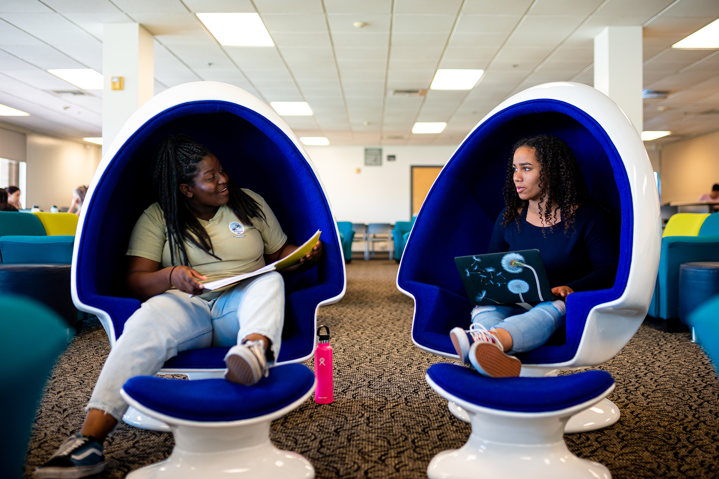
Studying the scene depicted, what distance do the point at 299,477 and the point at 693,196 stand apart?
1199 centimetres

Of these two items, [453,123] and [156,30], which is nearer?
[156,30]

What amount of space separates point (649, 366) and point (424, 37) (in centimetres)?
376

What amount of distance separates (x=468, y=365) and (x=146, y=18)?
451 cm

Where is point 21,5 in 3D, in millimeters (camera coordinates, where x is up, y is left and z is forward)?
(2080, 3010, 4035)

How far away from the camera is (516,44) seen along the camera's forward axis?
490 cm

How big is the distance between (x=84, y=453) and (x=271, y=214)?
3.22 feet

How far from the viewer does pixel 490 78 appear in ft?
19.7

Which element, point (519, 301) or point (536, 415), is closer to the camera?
point (536, 415)

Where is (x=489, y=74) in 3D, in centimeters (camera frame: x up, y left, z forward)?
(213, -169, 586)

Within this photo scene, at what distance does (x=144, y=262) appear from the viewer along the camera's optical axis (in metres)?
1.56

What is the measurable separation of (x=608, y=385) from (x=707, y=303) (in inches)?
17.9

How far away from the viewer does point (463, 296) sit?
1.81m

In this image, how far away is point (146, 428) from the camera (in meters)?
1.57

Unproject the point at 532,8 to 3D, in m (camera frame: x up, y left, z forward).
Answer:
(2.08, -1.56, 4.07)

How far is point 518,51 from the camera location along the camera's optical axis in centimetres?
509

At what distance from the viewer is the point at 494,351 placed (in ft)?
4.13

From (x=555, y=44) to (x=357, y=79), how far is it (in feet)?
8.02

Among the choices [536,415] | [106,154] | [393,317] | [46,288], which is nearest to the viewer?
[536,415]

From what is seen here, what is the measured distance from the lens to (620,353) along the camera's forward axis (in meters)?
2.50

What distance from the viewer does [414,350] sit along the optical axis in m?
2.60

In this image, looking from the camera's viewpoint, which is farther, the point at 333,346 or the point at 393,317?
the point at 393,317

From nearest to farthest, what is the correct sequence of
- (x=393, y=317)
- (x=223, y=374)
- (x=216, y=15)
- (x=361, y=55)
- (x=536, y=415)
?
(x=536, y=415)
(x=223, y=374)
(x=393, y=317)
(x=216, y=15)
(x=361, y=55)
